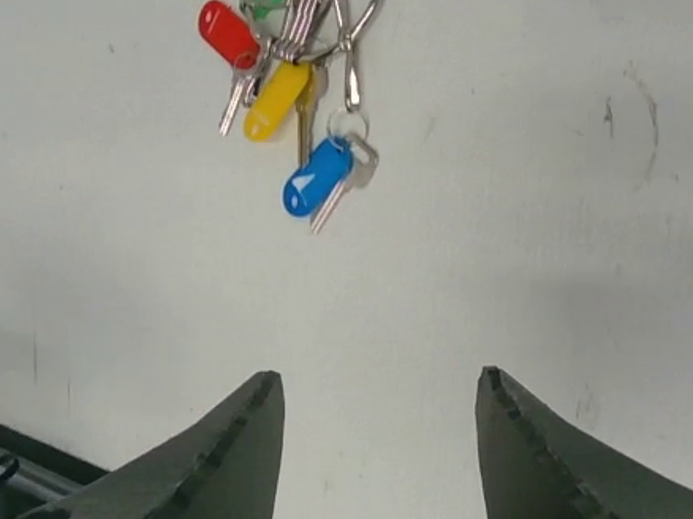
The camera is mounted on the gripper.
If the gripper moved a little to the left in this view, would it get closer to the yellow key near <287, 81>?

yes

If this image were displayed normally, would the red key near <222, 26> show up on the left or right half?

left

